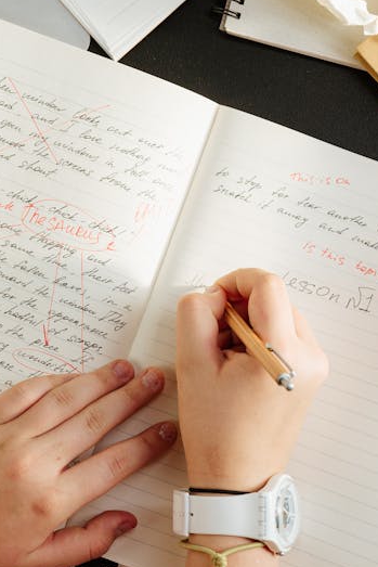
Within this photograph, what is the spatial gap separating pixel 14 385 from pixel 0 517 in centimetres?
10

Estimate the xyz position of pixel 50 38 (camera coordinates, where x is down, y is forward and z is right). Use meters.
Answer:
(-0.19, 0.76, -0.11)

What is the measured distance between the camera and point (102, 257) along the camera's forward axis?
2.47 ft

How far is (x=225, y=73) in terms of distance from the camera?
780 mm

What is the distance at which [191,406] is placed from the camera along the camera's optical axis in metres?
0.71

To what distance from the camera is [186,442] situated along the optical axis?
0.72 m

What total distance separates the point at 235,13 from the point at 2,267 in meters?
0.27

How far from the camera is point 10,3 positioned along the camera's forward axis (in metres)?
0.76

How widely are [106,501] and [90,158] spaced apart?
0.26m

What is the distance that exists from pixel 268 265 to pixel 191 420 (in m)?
0.13

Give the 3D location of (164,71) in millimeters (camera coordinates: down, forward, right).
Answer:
(-171, 777, -20)

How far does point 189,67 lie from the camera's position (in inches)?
30.6

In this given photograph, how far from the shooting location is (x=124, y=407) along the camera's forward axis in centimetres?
73

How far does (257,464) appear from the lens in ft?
2.29

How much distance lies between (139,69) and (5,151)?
124mm

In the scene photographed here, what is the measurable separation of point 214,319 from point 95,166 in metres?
0.16

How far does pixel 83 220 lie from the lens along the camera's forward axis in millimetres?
756

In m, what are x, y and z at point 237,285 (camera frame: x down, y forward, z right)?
(0.00, 0.72, 0.04)
